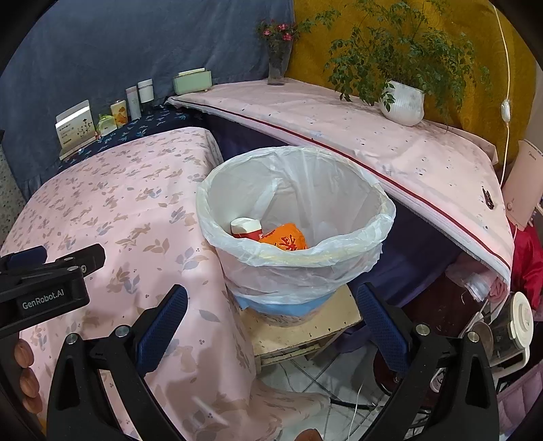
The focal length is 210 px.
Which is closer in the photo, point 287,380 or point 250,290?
point 250,290

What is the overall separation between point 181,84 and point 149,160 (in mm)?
696

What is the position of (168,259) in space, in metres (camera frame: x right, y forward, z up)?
(-0.108, 0.197, -0.032)

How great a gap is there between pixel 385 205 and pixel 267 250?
0.531 ft

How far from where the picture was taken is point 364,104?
0.659 metres

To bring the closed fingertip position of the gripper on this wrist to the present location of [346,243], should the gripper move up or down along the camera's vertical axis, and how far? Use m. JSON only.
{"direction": "up", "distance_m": 0.022}

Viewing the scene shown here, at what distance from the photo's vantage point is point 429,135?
0.477 m

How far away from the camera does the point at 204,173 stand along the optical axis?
329 millimetres

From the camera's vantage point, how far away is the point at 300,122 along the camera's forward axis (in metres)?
0.390

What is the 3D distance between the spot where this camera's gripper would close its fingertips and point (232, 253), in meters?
0.067

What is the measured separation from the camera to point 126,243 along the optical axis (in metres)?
0.212

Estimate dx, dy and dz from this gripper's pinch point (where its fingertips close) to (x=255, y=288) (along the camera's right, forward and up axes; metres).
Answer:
(-0.020, 0.093, -0.030)

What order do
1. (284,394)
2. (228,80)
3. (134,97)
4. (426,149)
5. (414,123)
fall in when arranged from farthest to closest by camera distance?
(228,80), (134,97), (414,123), (426,149), (284,394)

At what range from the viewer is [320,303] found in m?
0.237

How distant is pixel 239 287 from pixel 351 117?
50.9cm

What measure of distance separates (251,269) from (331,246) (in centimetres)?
8.0

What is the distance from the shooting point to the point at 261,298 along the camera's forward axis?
0.742 feet

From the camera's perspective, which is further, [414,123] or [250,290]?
[414,123]

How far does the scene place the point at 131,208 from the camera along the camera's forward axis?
0.258 m

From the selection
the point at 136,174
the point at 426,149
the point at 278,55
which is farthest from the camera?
the point at 278,55

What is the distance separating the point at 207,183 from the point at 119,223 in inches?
5.56

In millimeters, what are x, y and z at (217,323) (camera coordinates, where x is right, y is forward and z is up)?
(-46, 156, -78)

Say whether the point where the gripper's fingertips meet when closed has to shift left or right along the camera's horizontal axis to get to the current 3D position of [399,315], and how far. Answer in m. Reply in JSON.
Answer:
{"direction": "right", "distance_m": 0.054}

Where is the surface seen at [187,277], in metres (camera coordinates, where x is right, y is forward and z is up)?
(-0.080, 0.182, -0.047)

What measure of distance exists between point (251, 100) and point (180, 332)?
2.233ft

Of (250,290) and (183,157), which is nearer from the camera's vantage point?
(250,290)

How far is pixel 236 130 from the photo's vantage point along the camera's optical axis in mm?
750
